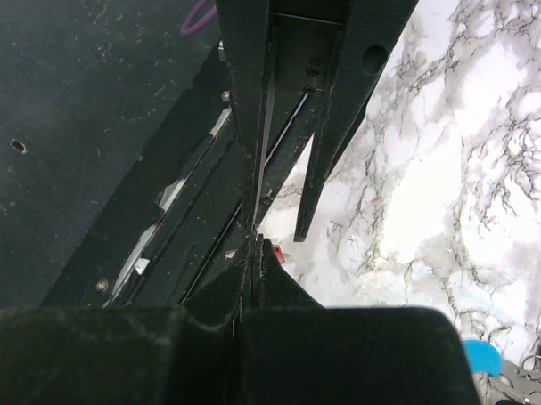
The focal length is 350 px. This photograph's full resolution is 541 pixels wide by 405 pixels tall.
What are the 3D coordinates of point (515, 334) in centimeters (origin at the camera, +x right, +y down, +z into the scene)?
(22.0, 11.9, 31.1)

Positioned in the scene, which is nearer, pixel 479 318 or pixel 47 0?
pixel 479 318

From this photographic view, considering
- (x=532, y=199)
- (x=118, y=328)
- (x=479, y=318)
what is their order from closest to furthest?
(x=118, y=328), (x=479, y=318), (x=532, y=199)

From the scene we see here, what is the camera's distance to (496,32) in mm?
401

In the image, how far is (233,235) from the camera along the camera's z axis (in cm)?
35.8

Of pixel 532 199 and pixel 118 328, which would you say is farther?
pixel 532 199

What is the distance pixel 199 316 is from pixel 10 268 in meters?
0.382

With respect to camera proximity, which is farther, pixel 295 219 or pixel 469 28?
pixel 469 28

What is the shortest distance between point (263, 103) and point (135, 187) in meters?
0.278

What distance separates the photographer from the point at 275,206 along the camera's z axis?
360 mm

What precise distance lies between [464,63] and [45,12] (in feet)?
1.727

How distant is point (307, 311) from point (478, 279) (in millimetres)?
354

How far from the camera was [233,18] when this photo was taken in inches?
4.62

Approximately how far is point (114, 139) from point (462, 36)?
1.373ft

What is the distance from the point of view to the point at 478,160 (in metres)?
0.359

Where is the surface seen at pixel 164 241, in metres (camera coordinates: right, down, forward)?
(-0.108, 0.040, 0.357)

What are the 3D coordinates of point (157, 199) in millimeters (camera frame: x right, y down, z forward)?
(-118, -3, 365)

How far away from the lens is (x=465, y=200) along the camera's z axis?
1.141ft

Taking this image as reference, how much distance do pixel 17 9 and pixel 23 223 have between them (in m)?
0.301

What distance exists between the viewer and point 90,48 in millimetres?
430

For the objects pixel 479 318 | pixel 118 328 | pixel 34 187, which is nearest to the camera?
pixel 118 328

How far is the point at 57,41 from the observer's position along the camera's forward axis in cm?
43.8

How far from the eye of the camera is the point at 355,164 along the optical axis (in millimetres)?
367
